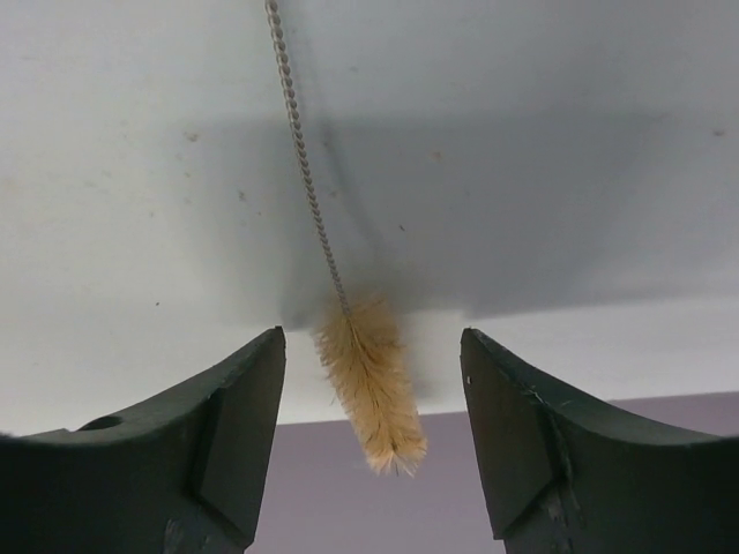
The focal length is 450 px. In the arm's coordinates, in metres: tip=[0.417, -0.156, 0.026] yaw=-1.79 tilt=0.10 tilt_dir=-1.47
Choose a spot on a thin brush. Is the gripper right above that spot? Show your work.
Thin brush: pixel (358, 339)
Spot straight below the gripper: (370, 325)
Offset right in the image: about -0.004 m
Offset up in the image: about -0.004 m
Image right, in the arm's axes = (cos(yaw), sin(yaw)) = (cos(-1.79), sin(-1.79)) = (-0.217, -0.976)
Image up, in the arm's axes = (-sin(yaw), cos(yaw)) = (0.976, -0.217)
Move = offset right * image right + offset up * image up = -0.004 * (-0.217, -0.976) + (-0.004) * (0.976, -0.217) = (-0.003, 0.005) m
Target = tip + move = (0.417, -0.156) + (-0.003, 0.005) = (0.414, -0.151) m
Length of the move = sqrt((-0.003)^2 + 0.005^2) = 0.006 m
Lined up (within 0.02 m)? 0.006 < 0.02, so yes
